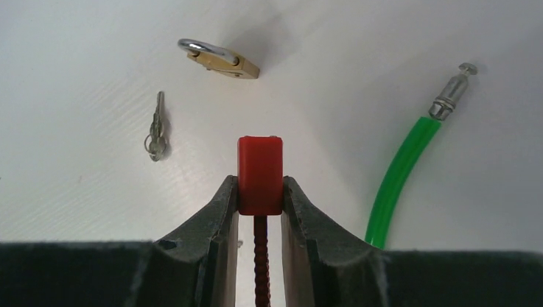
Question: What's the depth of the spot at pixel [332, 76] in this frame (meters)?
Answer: 0.197

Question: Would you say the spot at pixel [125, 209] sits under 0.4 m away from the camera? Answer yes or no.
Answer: yes

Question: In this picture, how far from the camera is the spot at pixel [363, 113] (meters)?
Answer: 0.193

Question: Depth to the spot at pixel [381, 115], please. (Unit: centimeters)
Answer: 19.1

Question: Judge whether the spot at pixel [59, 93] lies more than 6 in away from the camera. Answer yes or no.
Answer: yes

